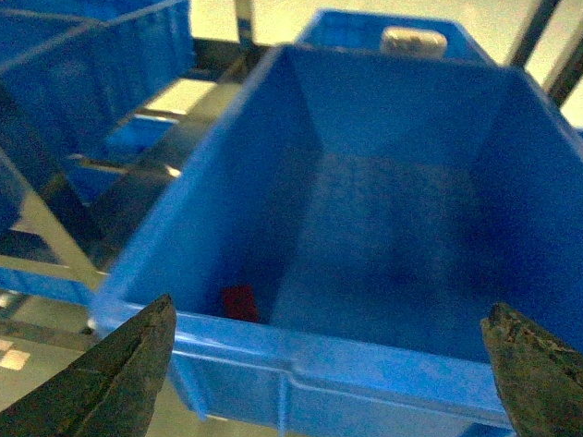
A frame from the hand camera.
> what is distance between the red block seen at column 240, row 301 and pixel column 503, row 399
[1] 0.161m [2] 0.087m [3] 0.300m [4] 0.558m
3
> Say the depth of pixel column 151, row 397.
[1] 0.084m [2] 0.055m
1
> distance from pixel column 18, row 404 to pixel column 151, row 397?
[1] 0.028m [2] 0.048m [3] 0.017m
1
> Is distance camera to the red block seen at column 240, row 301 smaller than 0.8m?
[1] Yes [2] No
1
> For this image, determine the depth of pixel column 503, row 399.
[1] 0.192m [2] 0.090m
2
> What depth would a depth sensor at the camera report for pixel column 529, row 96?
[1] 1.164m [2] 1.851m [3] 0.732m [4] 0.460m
4
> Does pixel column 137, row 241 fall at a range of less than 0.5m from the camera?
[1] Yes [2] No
1
